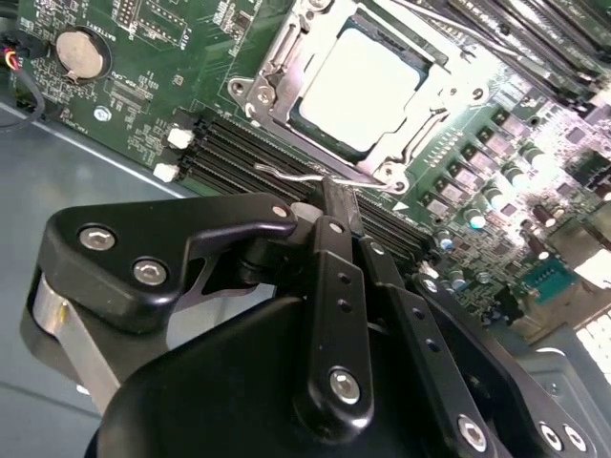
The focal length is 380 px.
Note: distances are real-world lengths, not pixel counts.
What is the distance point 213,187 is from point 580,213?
197 mm

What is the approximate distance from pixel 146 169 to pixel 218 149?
0.142 feet

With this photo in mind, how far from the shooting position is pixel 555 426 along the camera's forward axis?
0.079 metres

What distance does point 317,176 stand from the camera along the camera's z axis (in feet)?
0.637

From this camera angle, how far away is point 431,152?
7.36 inches

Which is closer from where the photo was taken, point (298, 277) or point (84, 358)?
point (84, 358)

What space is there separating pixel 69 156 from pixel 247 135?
86 millimetres

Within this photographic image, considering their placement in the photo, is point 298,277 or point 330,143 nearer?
point 298,277

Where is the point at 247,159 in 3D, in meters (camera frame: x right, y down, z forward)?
(-0.028, -0.034, 0.191)

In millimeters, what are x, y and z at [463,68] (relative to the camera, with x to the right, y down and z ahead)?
(69, -69, 163)

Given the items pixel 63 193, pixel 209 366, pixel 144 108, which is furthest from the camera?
pixel 144 108

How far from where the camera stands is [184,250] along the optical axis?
3.18 inches

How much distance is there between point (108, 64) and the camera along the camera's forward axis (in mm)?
170

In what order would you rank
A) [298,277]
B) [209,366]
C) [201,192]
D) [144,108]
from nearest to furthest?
1. [209,366]
2. [298,277]
3. [144,108]
4. [201,192]

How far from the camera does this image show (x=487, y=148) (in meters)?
0.182

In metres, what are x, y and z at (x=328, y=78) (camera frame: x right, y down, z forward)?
(0.011, -0.064, 0.163)

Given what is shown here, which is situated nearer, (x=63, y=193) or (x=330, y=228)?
(x=330, y=228)

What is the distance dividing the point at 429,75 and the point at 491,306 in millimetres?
156

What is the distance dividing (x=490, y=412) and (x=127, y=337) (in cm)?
8.2

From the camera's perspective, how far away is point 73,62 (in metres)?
0.167

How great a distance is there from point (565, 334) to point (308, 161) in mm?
166

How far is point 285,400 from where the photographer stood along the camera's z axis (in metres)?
0.063

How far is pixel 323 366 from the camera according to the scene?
0.210 ft
